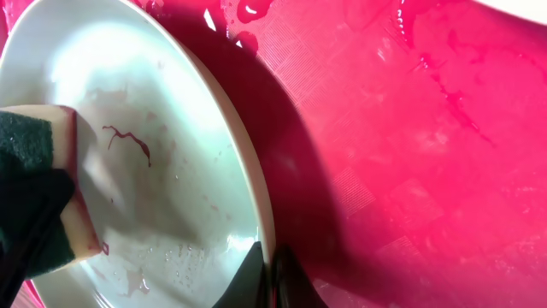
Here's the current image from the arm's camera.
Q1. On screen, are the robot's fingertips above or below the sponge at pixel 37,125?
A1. below

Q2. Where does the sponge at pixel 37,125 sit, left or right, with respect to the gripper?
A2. left

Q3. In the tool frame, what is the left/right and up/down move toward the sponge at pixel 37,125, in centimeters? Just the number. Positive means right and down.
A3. -10.9, -3.0

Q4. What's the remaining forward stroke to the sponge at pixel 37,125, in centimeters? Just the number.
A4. 4.9

